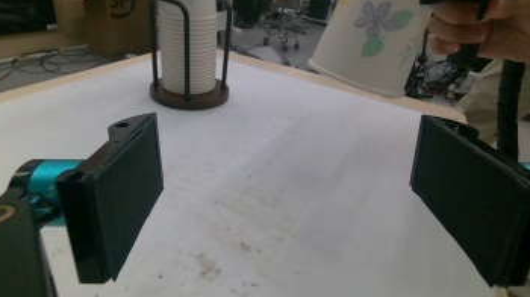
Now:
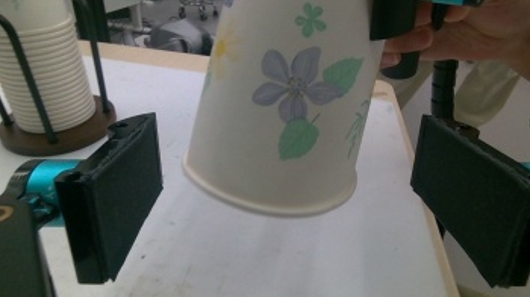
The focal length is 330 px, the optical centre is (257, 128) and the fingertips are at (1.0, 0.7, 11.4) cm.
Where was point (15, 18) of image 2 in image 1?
[188, 9]
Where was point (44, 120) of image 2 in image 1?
[186, 84]
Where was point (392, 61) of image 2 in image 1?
[454, 49]
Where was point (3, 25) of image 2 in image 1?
[183, 10]
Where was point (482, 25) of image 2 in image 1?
out of view
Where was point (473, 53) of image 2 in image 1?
[526, 56]
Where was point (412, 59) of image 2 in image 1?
[471, 50]
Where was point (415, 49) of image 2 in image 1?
[472, 41]
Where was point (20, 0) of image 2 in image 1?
out of view
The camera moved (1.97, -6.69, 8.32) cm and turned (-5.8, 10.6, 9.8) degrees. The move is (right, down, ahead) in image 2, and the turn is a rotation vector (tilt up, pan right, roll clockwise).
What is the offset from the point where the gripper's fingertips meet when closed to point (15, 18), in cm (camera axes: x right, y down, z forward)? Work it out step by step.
Match in image 1: (188, 9)
Lens distortion: small
With the camera's turn undone = (188, 9) rotated by (5.8, -10.6, -9.8) degrees = (91, -19)
Shift in x = 91 - 15 = 76 px
Pixels from centre = 91 - 257 = -166 px
Depth = (focal length * move right - pixels from centre * move ahead) / shift = (330 * 1.97 - (-166) * 8.32) / 76 = (650.1 - (-1381.12)) / 76 = 2031.22 / 76 = 26.7 cm
Right of the camera ~ -19.8 cm
Down from the camera ~ -9.0 cm
From the fingertips = (right, down, depth) - fingertips = (-19.8, -9.0, 26.7) - (1.0, 0.7, 11.4) = (-20.8, -9.7, 15.3) cm
Is that point where the fingertips would close? no
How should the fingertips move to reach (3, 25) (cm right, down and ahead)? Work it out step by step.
Match in image 1: (183, 10)
Lens distortion: small
With the camera's turn undone = (183, 10) rotated by (5.8, -10.6, -9.8) degrees = (86, -17)
Shift in x = 86 - 3 = 83 px
Pixels from centre = 86 - 257 = -171 px
Depth = (focal length * move right - pixels from centre * move ahead) / shift = (330 * 1.97 - (-171) * 8.32) / 83 = (650.1 - (-1422.72)) / 83 = 2072.82 / 83 = 25.0 cm
Right of the camera ~ -19.5 cm
Down from the camera ~ -7.9 cm
From the fingertips = (right, down, depth) - fingertips = (-19.5, -7.9, 25.0) - (1.0, 0.7, 11.4) = (-20.5, -8.6, 13.6) cm
Is that point where the fingertips would close? no
